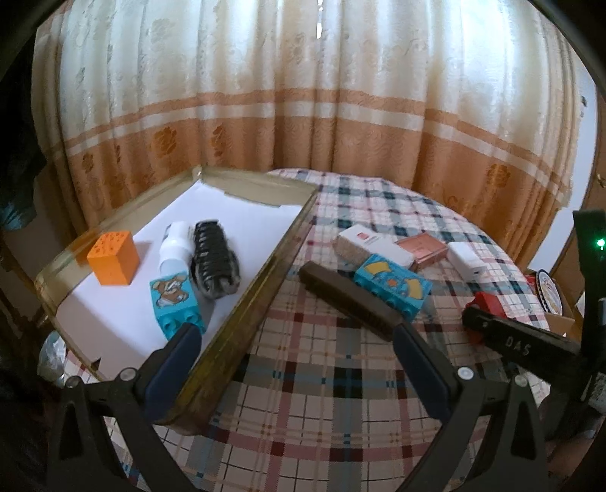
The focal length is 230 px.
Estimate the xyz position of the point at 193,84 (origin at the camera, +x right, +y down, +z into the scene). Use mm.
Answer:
(-270, -461, 437)

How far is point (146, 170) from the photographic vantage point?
1.708 ft

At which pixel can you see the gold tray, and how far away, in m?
(261, 299), 0.161 m

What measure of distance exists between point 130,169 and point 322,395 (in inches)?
29.85

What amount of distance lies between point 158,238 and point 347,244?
0.701 ft

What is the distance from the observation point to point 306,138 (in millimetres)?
454

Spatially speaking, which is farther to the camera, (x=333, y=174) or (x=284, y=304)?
(x=333, y=174)

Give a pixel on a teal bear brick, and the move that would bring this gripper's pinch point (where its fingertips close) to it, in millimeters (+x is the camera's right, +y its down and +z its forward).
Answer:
[175,303], offset (-78, -6, 4)

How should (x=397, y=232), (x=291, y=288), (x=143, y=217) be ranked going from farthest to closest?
(x=397, y=232) > (x=143, y=217) > (x=291, y=288)

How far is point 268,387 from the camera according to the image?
139 mm

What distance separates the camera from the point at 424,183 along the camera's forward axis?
0.472m

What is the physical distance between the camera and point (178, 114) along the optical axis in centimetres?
47.5

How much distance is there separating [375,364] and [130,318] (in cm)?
20.0

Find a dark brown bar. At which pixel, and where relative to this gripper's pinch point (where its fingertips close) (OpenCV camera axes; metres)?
[349, 301], offset (0.042, -0.001, 0.048)

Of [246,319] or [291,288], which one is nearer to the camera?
[246,319]

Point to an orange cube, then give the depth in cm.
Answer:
[113,258], 15.6 cm

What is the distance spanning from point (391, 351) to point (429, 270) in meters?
0.126

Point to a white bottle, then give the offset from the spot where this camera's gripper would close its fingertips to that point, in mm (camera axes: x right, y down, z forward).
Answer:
[175,246], offset (-103, -46, 49)

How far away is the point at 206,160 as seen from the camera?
479 mm

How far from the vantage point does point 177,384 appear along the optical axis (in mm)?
75

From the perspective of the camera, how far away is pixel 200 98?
0.386m

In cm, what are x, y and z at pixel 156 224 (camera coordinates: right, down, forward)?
(-17.6, -4.4, 25.3)
